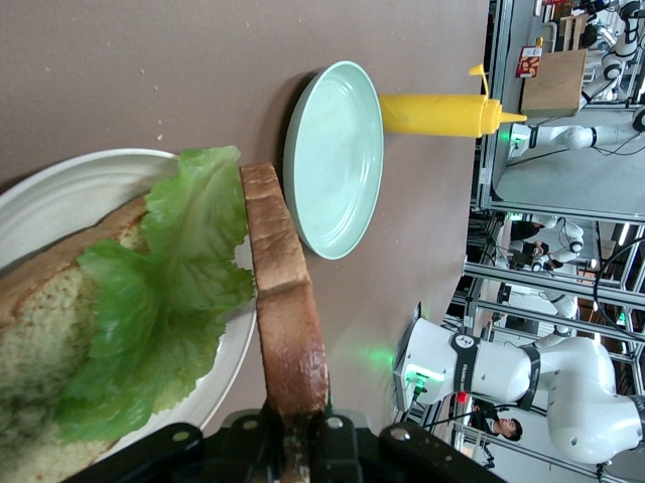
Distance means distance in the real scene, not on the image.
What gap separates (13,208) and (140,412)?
0.110 metres

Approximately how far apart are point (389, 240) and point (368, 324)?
0.146 m

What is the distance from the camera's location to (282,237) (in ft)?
0.496

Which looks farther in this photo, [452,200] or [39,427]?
[452,200]

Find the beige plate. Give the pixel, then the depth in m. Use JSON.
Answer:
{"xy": [60, 201], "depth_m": 0.189}

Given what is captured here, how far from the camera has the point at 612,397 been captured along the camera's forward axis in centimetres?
85.1

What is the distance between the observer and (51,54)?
184mm

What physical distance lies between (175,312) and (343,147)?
0.991 feet

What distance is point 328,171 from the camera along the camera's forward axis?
0.422 m

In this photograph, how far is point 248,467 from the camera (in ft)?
0.295

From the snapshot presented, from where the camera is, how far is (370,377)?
70.4 cm

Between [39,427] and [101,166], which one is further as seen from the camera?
[101,166]

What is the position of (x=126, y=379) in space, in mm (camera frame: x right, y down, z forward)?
(-93, 63, 181)

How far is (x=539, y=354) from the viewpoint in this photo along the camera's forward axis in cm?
81.3

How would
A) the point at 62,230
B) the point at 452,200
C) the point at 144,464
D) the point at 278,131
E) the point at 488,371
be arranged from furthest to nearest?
the point at 452,200 → the point at 488,371 → the point at 278,131 → the point at 62,230 → the point at 144,464

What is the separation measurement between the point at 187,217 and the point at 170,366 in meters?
0.075

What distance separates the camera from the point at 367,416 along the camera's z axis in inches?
27.64

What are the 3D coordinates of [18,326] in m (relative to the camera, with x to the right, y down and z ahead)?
(-0.118, 0.031, 0.148)

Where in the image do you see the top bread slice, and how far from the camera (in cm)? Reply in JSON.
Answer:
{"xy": [287, 303], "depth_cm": 12.6}

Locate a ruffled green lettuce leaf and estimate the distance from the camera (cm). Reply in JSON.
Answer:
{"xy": [162, 333], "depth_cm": 19.2}
